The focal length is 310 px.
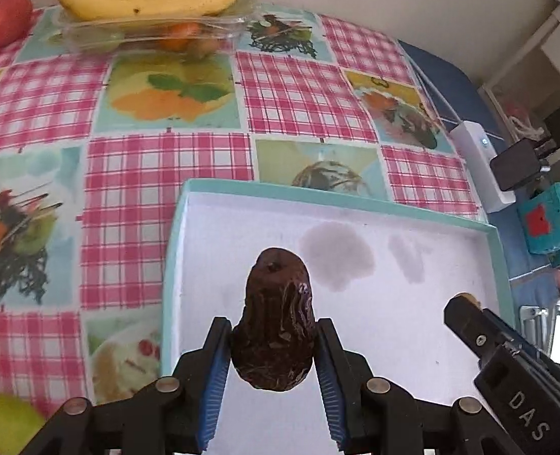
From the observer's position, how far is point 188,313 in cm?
17.7

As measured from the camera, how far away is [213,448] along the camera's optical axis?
149 mm

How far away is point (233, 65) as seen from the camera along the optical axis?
0.270 meters

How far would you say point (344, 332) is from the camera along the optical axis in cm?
20.3

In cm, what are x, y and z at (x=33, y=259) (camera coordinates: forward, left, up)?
(15.8, 16.3, -1.9)

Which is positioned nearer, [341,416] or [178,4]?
[341,416]

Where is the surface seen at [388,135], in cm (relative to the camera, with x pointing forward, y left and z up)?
(28.6, -10.7, 9.2)

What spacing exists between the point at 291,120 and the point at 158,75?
0.126m

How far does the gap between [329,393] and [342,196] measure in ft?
0.486

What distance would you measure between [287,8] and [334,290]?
370 millimetres

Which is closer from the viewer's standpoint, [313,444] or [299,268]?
[299,268]

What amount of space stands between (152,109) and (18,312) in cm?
18.0

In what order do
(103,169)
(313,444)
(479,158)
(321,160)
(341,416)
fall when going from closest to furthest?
(341,416)
(313,444)
(103,169)
(321,160)
(479,158)

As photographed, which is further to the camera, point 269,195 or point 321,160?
point 321,160

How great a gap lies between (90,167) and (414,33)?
1.655 feet

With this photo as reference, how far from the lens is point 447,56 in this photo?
1.479ft

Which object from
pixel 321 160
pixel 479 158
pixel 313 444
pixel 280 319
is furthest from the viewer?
pixel 479 158

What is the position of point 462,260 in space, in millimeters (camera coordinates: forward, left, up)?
(268, -180, -30)

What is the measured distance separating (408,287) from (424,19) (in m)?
0.435

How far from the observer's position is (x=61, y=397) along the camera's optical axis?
133 mm

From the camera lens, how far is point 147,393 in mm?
68

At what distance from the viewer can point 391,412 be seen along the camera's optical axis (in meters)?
0.064

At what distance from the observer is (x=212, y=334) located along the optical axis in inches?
3.96
